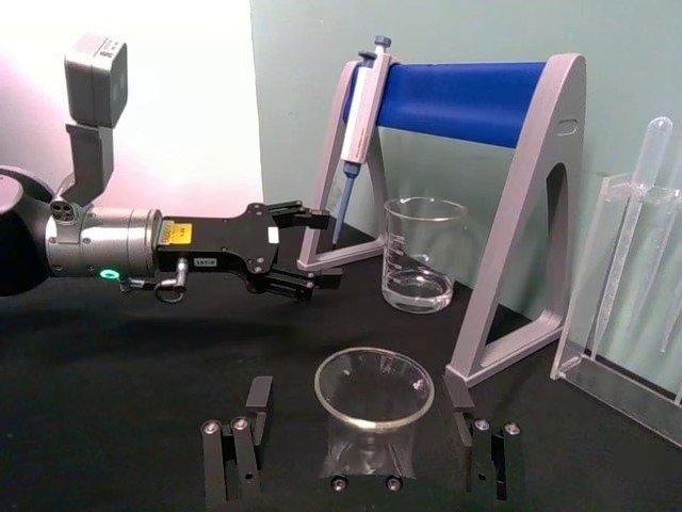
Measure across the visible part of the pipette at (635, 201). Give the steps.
Physical size: about 17.7 cm
Opposite edges: (595, 326), (664, 116)
Size in pixels = sqrt((664 - 595)^2 + (326 - 116)^2) = 221 px
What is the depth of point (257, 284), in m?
0.339
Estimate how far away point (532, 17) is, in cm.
41.6
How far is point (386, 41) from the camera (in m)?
0.452
